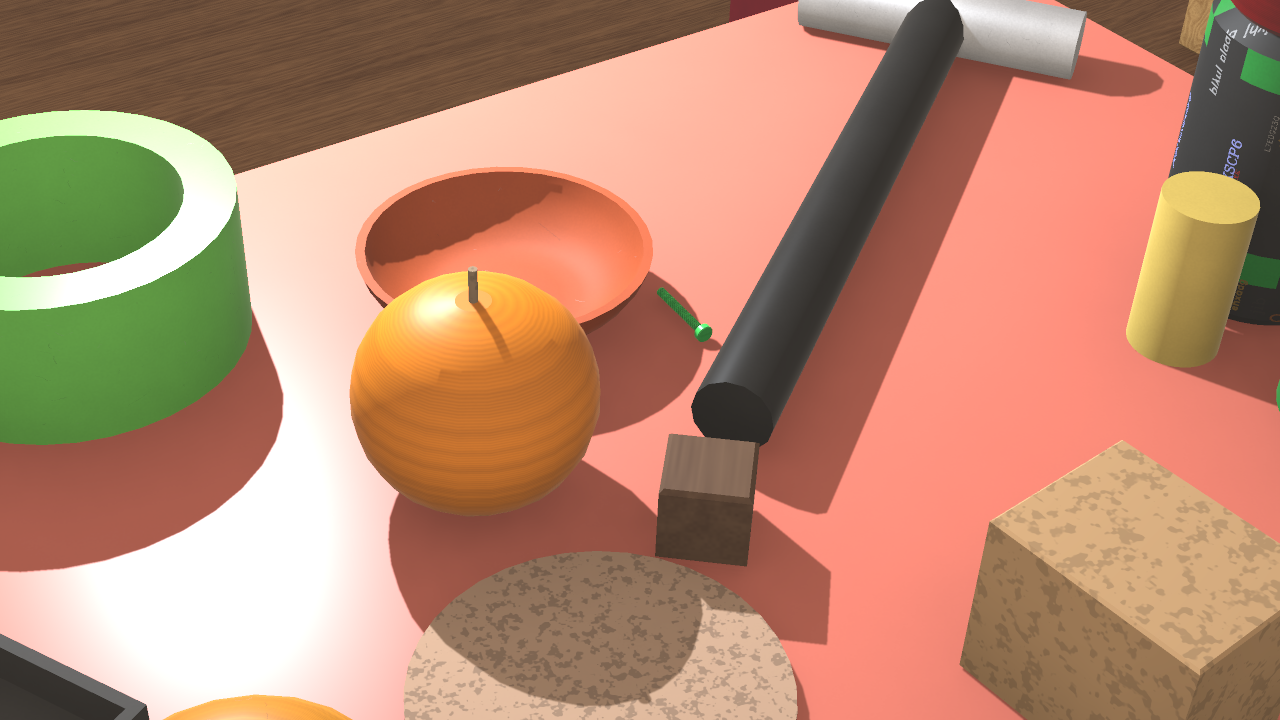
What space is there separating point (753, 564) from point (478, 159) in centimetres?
22.1

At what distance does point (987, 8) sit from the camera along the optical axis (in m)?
0.70

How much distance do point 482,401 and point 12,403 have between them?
0.14 metres

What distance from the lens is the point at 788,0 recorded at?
214.3cm

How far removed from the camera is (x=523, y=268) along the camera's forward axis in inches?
23.20

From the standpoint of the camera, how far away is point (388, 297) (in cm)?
54.3

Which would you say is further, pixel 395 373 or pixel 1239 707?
pixel 395 373

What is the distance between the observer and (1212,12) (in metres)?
0.55

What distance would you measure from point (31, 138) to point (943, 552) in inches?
11.95

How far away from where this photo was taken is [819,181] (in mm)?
603

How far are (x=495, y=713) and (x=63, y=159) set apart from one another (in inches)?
9.54

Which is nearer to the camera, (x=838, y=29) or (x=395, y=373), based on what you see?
(x=395, y=373)

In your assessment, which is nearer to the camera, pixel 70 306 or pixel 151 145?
pixel 70 306

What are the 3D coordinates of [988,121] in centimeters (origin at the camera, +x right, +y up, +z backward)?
(13.1, 9.0, -68.2)

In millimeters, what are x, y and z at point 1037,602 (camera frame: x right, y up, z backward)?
(94, -58, -430)

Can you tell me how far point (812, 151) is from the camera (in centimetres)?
66.1

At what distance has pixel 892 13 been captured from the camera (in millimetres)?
710

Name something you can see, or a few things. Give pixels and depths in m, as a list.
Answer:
- bolt [686, 316]: 0.572 m
- bowl [510, 237]: 0.600 m
